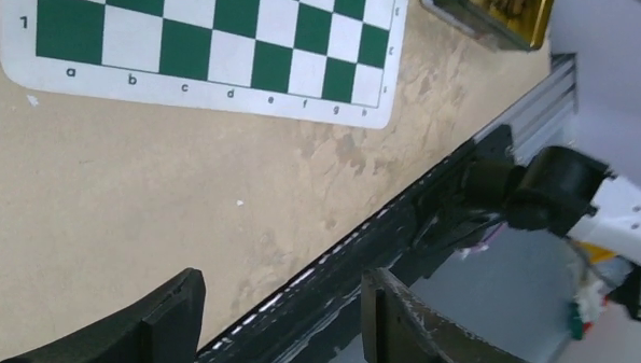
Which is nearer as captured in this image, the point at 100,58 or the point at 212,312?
the point at 100,58

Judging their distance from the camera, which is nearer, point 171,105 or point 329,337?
point 171,105

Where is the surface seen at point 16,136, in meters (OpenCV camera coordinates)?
(-0.181, -0.027, 0.272)

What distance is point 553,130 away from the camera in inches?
28.11

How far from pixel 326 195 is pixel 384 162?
82 mm

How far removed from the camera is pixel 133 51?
305 mm

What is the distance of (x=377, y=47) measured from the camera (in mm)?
448

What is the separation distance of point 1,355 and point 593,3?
77.3cm

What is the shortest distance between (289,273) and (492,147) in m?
0.331

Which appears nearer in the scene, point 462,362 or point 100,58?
point 462,362

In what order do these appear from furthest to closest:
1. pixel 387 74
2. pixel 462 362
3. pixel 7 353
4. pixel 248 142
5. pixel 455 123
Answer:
pixel 455 123 → pixel 387 74 → pixel 248 142 → pixel 7 353 → pixel 462 362

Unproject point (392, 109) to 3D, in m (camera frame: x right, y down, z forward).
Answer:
(0.074, -0.074, 0.480)

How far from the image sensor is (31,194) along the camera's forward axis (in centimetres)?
28.2

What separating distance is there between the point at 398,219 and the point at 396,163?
63 mm

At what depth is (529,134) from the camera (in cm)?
67.0

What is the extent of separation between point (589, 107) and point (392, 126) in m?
0.426

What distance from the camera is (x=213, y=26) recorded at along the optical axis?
33.8 centimetres

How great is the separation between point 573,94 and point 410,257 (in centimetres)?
41.8

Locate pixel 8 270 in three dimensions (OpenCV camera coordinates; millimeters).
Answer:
(-195, 56, 281)

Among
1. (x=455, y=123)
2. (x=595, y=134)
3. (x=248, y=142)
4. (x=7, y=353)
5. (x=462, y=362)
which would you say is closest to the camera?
(x=462, y=362)

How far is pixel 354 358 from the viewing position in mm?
508

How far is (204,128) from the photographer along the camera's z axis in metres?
0.349

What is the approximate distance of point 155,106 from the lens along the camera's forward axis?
0.322 metres
